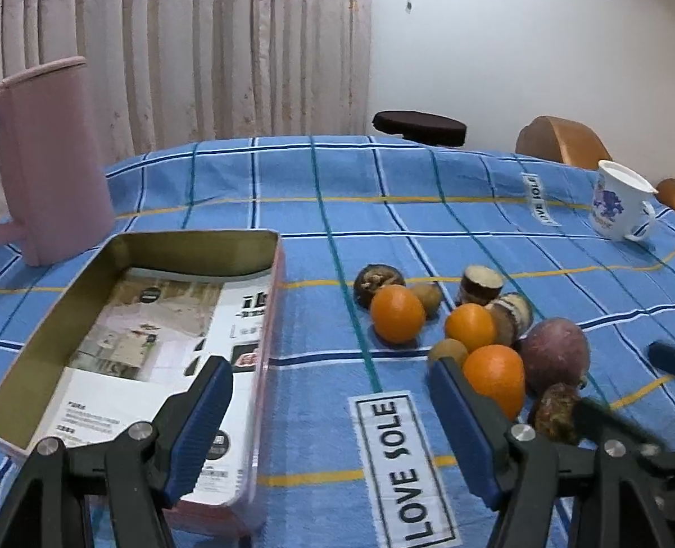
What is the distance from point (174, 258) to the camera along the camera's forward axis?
0.263m

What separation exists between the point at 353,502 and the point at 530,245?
1.071ft

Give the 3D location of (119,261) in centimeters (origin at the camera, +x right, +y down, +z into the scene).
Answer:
(-18.5, -1.0, 25.2)

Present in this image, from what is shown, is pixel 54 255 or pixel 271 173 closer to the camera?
pixel 54 255

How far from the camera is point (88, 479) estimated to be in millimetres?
57

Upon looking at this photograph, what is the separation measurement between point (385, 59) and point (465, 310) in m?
2.604

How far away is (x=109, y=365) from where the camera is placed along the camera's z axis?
188mm

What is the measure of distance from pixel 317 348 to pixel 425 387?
2.85 inches

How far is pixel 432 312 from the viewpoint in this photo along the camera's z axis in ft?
0.789

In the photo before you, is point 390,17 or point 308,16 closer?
point 308,16

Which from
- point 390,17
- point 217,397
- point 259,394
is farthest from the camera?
point 390,17

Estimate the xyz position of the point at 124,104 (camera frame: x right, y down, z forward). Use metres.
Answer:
(-0.631, -0.505, 0.795)

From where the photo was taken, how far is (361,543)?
118 mm

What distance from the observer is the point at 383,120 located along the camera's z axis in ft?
6.497

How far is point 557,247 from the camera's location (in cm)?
34.6

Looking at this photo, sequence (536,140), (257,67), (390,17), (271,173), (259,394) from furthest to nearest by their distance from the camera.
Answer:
1. (390,17)
2. (536,140)
3. (257,67)
4. (271,173)
5. (259,394)

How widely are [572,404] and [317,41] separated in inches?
83.78

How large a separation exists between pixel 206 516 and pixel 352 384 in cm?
11.6

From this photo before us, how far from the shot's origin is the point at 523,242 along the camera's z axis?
35.0 centimetres

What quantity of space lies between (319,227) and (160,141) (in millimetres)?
1041

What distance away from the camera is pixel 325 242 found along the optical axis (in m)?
0.329

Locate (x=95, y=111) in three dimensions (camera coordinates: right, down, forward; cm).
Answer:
(-71.3, -48.3, 75.4)
